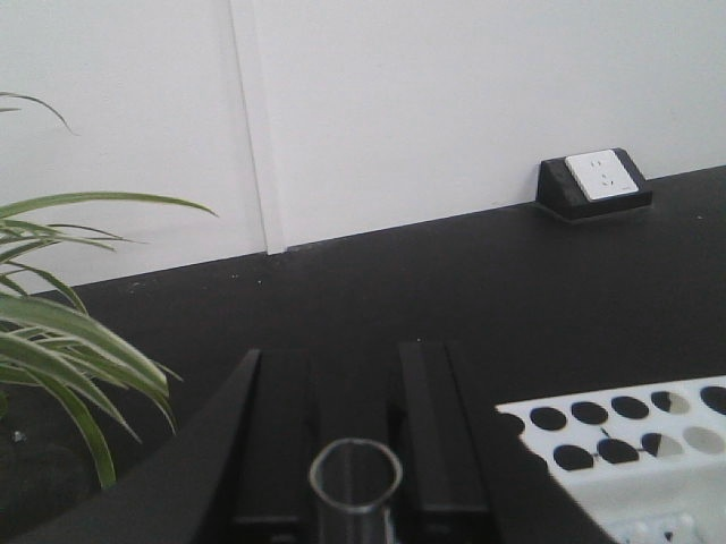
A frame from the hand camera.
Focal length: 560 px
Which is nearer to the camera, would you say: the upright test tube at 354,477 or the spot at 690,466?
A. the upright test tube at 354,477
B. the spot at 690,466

A

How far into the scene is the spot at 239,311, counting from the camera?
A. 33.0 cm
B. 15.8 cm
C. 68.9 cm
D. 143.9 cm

C

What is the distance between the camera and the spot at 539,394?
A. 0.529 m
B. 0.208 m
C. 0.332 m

A

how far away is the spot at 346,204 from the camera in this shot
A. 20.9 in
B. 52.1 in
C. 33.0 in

C

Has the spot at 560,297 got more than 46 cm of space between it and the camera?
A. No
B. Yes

B

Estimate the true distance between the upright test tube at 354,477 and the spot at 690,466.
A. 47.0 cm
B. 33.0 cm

B

